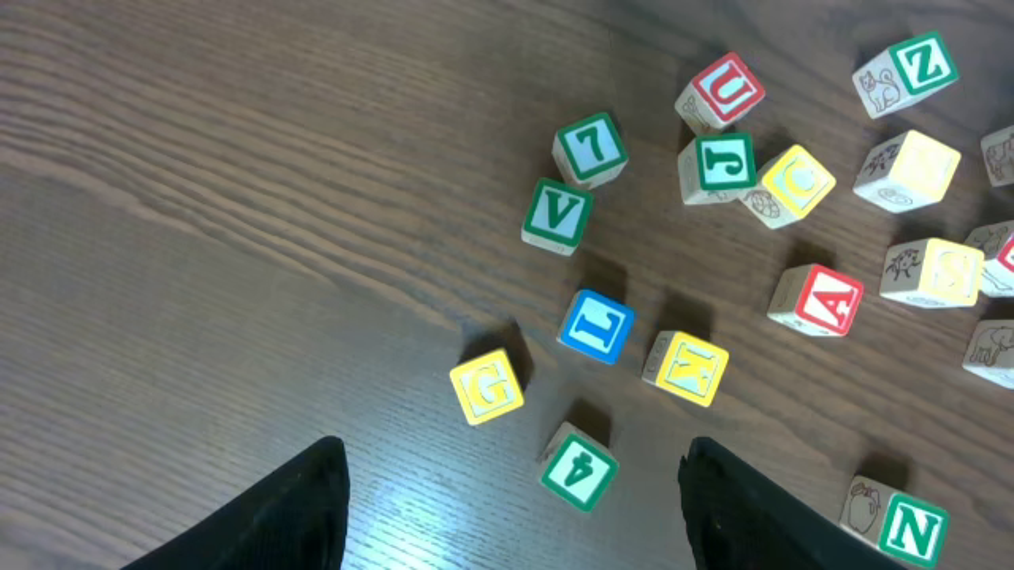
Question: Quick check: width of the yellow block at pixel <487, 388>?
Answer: 3.0 cm.

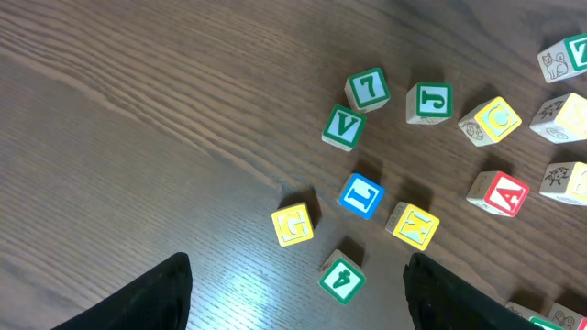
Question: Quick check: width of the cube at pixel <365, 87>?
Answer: 3.4 cm.

